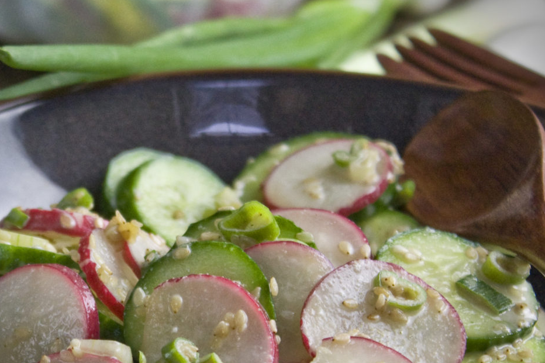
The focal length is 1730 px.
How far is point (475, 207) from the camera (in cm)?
41.7
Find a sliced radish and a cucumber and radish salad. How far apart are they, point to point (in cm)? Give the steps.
Sliced radish: at (383, 322), depth ≈ 37.2 cm
Cucumber and radish salad: at (266, 329), depth ≈ 36.2 cm
Offset in the image plane ≈ 2.6 cm
Depth offset = 37.2 - 36.2 = 1.0 cm
Straight-line distance = sqrt(offset in the image plane^2 + depth offset^2) = sqrt(2.6^2 + 1.0^2) = 2.8 cm
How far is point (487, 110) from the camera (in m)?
0.424
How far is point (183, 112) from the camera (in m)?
0.455
